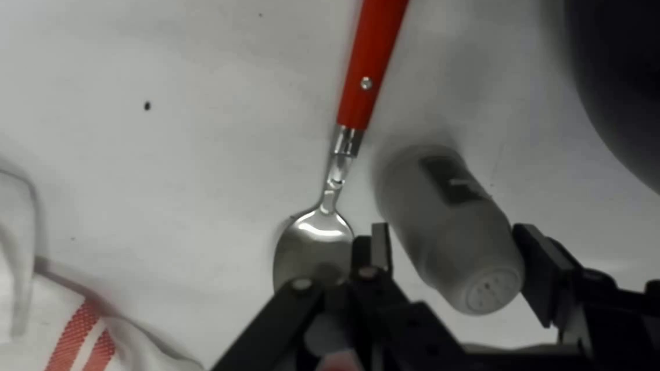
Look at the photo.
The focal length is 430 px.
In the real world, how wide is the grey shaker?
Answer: 0.039 m
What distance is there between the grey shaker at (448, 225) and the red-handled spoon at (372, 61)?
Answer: 0.069 m
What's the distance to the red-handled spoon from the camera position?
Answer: 0.163 m
